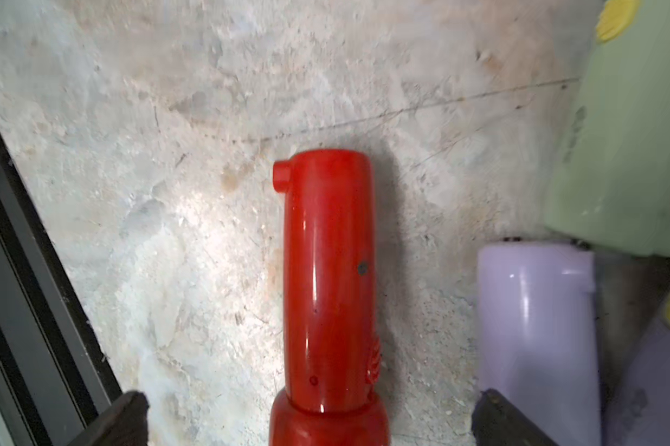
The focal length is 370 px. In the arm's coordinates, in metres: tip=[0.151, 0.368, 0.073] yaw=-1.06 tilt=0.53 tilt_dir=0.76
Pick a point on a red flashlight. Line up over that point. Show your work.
Red flashlight: pixel (330, 428)
Spot straight below the gripper: (317, 365)
Offset right in the image ≈ 0.005 m
Offset up in the image ≈ -0.019 m
Image right, in the arm's axes = (cos(yaw), sin(yaw)) = (cos(-1.06), sin(-1.06)) = (0.489, -0.872)
Image up, in the arm's axes = (-sin(yaw), cos(yaw)) = (0.872, 0.489)
Move = offset right × image right + offset up × image up = 0.005 × (0.489, -0.872) + (-0.019) × (0.872, 0.489) = (-0.014, -0.014) m
New position = tip + move = (0.151, 0.368) + (-0.014, -0.014) = (0.137, 0.354) m
Length of the move = √((-0.014)² + (-0.014)²) = 0.01980 m
Lined up before moving (within 0.02 m)? 0.01980 < 0.02, so yes
